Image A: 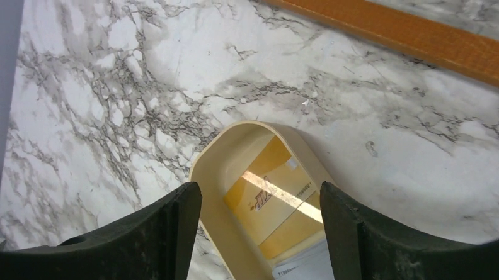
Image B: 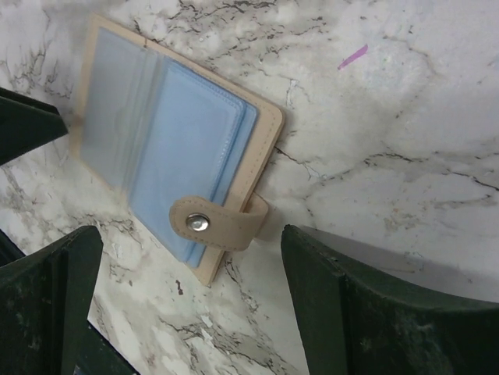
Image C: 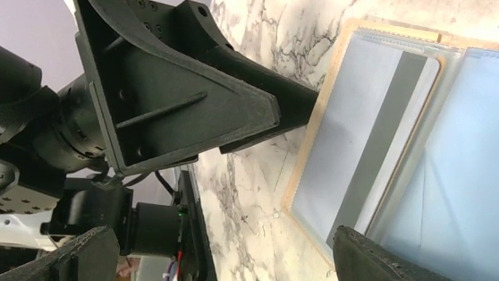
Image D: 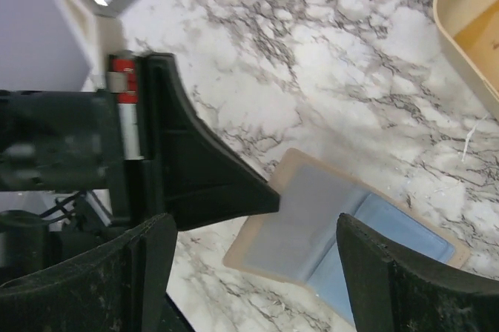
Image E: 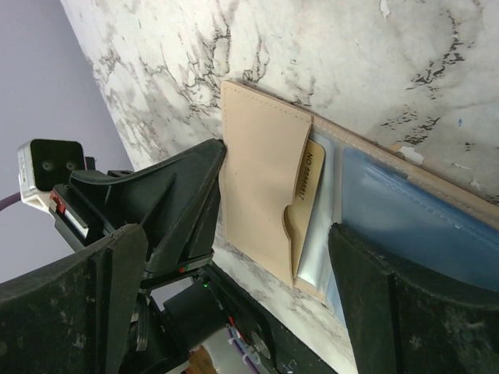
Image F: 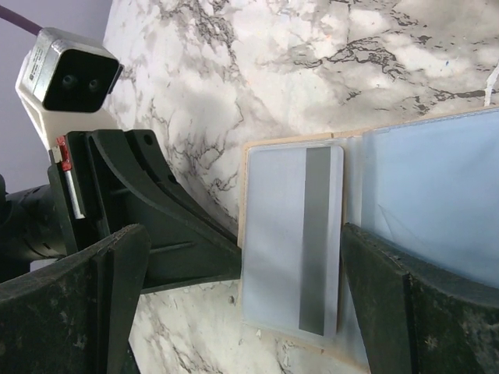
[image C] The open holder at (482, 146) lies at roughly 11.8 centimetres from the camera.
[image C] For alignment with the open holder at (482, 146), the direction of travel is right.
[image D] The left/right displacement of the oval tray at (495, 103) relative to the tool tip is 15.4 centimetres to the right.
